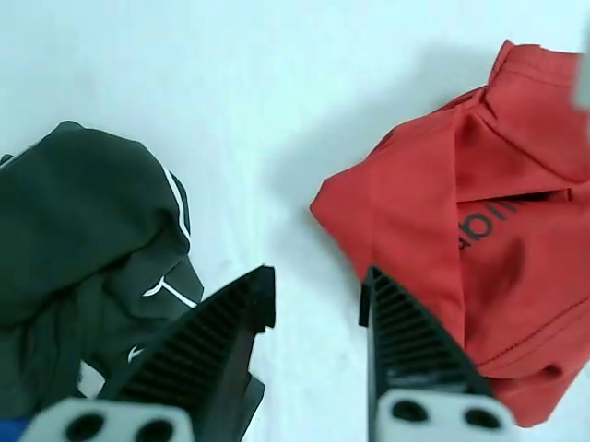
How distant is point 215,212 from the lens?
0.917 feet

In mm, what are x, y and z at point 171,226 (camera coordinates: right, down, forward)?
(-72, 3, 243)

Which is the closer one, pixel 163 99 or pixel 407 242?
pixel 407 242

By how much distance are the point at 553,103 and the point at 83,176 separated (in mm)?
266

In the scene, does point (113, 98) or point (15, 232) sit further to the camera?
point (113, 98)

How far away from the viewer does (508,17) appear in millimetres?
258

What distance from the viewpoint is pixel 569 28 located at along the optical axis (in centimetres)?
25.3

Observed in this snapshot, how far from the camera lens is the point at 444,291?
0.222 m

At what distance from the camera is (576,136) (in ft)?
0.743

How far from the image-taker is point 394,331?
0.323 feet

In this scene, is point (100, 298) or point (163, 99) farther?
point (163, 99)

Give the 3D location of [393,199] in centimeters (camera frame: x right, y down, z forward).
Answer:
(5.3, -1.2, 22.5)

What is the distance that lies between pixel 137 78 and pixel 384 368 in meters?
0.272

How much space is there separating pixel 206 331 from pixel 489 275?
0.181 m

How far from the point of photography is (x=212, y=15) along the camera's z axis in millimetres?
283

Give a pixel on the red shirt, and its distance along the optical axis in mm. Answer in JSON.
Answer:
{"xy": [480, 222], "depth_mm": 233}

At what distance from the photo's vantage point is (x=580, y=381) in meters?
0.250

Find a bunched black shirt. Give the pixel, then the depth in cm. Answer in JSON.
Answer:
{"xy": [83, 229], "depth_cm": 23.3}

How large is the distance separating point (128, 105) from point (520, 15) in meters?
0.261
